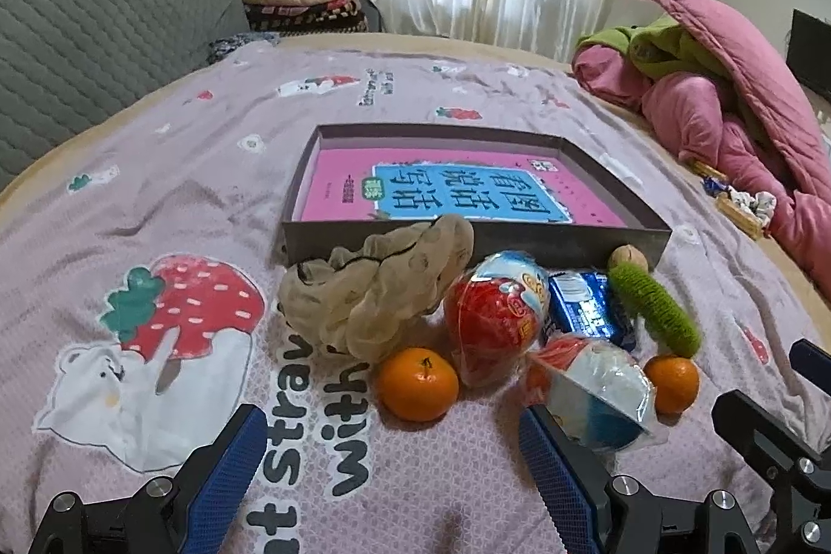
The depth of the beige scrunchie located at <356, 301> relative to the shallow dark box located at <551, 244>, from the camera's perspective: closer.
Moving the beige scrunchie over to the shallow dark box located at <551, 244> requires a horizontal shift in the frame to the right.
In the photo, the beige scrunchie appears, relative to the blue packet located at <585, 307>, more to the left.
